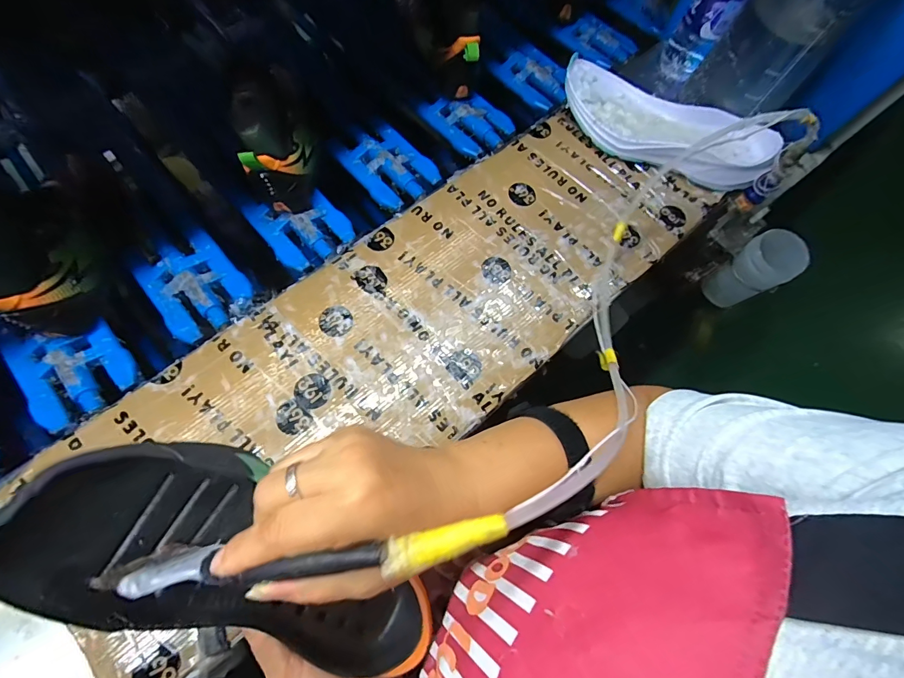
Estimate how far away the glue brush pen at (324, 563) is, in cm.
19.1
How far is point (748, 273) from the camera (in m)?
0.603
